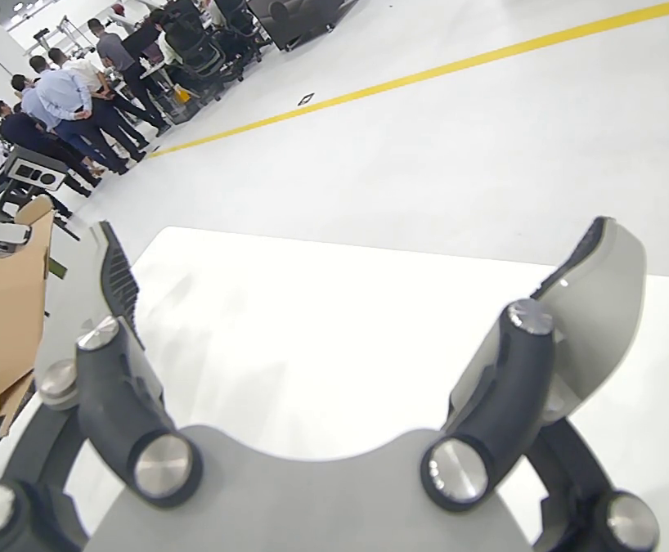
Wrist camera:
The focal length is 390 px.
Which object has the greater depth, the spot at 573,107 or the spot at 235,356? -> The spot at 573,107 is more distant.
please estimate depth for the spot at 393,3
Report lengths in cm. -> Roughly 278.5 cm.
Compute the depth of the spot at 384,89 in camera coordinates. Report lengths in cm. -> Roughly 202.2 cm from the viewpoint.
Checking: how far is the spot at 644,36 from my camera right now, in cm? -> 117.0 cm from the camera.
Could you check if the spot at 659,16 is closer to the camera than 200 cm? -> Yes
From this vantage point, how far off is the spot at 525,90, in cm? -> I'd say 138.1 cm.
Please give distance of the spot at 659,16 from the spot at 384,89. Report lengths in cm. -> My estimate is 125.0 cm.
